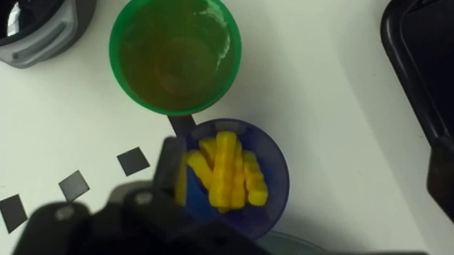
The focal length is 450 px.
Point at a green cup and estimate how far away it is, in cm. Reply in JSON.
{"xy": [175, 35], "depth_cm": 34.1}
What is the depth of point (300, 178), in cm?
34.8
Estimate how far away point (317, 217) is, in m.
0.345
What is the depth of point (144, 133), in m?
0.356
